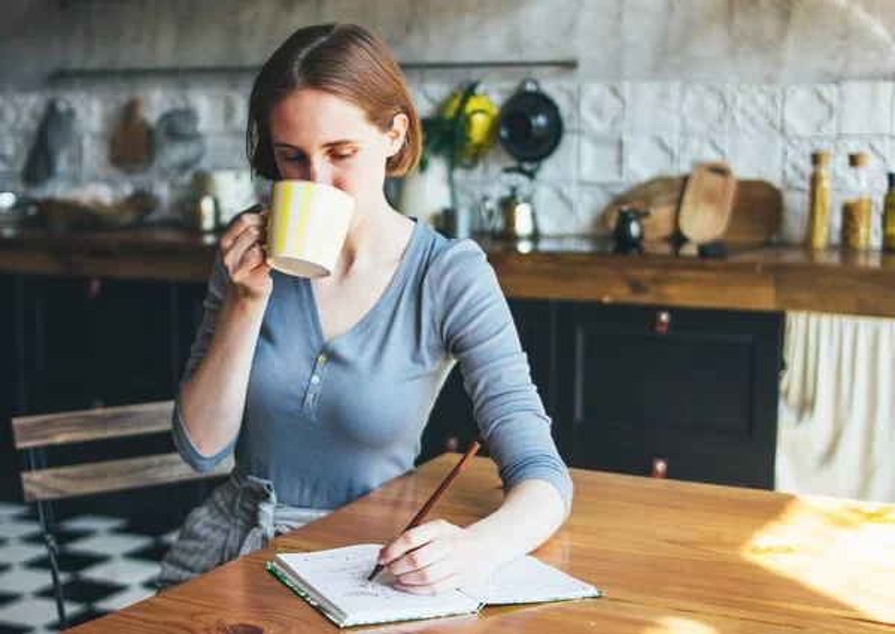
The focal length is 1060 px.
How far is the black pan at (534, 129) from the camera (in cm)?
360.0
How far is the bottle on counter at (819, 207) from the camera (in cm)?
317.0
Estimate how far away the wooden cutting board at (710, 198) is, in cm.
335.5
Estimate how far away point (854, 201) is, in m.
3.115
